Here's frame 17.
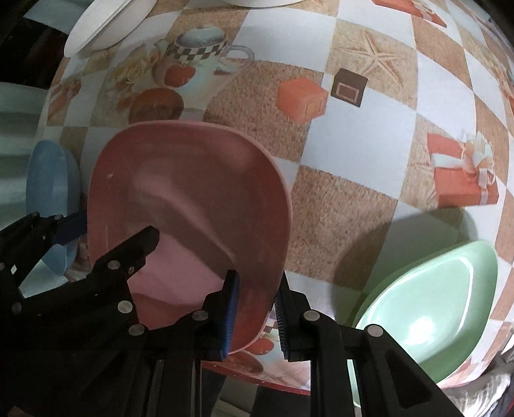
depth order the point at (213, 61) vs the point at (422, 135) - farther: the point at (213, 61)
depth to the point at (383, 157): 12 centimeters
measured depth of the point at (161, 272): 14 centimeters
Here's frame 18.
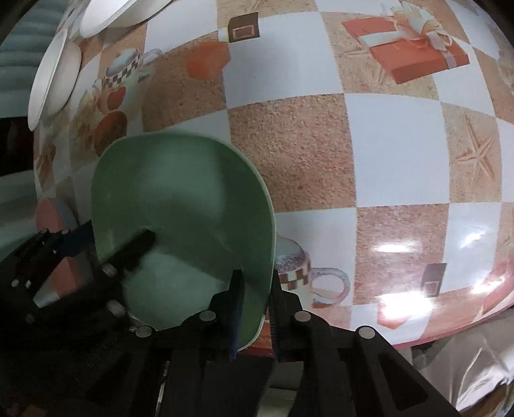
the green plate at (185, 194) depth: 13 centimeters
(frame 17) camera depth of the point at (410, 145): 12 centimeters
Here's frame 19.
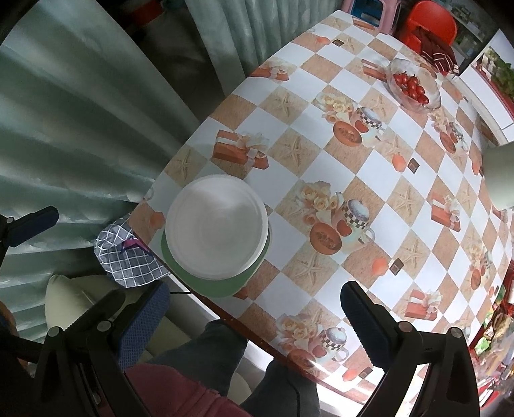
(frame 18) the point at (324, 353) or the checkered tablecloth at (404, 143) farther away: the checkered tablecloth at (404, 143)
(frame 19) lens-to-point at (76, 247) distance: 49 centimeters
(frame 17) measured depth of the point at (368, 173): 13 centimeters
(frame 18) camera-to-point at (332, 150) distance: 12 centimeters
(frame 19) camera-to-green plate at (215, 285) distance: 24 centimeters
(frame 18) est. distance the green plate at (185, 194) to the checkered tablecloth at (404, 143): 15 centimeters
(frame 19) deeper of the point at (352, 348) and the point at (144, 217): the point at (144, 217)
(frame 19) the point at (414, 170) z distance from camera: 25 centimeters
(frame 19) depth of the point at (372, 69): 28 centimeters
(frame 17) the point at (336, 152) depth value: 13 centimeters
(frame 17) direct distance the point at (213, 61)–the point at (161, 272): 17 centimeters
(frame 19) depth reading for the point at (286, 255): 26 centimeters
